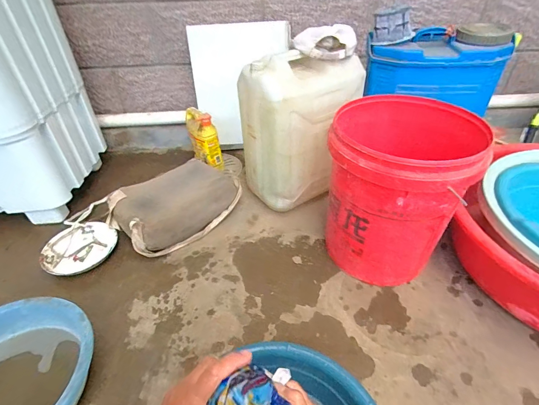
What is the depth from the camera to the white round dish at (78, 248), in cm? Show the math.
Edges: (42, 269), (115, 229)
True size across the view ≈ 23.4 cm
Size in the image = √((115 − 42)² + (269 − 229)²) = 83 px
Focal length ≈ 310 px
Depth = focal length × true size ÷ size in the image = 310 × 23.4 ÷ 83 = 87.4 cm
